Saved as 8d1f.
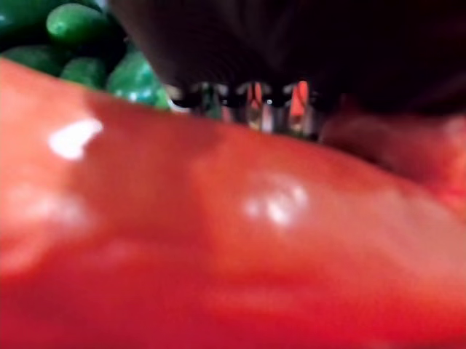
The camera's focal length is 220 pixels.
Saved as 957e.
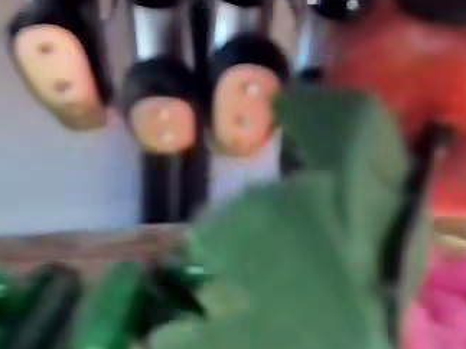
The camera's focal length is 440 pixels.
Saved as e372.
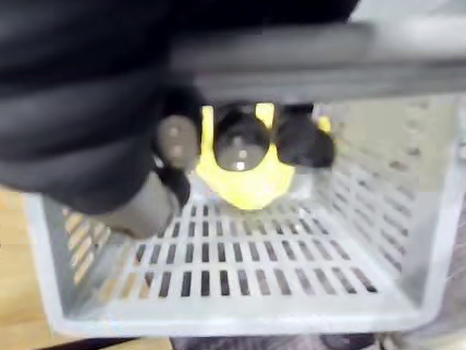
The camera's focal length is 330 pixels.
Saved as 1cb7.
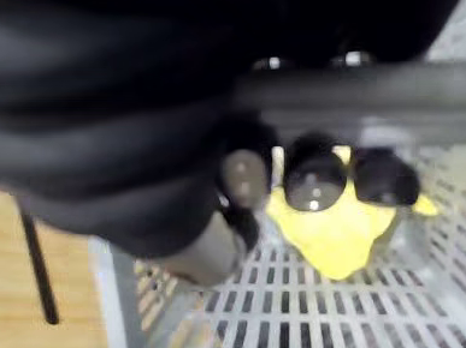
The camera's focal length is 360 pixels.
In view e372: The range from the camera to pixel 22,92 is 47 millimeters.
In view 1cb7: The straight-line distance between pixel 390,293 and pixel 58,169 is 291 millimeters.
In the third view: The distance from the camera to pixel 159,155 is 96 millimeters.
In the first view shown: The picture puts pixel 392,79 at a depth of 61 millimeters.
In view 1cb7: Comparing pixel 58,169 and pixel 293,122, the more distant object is pixel 293,122.
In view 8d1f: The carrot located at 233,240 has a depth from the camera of 53 millimeters.
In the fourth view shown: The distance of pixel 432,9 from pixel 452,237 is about 251 millimeters.
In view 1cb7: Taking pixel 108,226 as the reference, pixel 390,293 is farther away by 218 millimeters.
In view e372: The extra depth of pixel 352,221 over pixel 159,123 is 223 millimeters.
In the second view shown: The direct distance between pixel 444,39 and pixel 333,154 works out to 30 millimeters.
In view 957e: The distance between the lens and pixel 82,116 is 92 millimeters.
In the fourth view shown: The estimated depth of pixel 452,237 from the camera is 267 millimeters.
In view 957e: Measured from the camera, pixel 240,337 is 79 millimeters away.
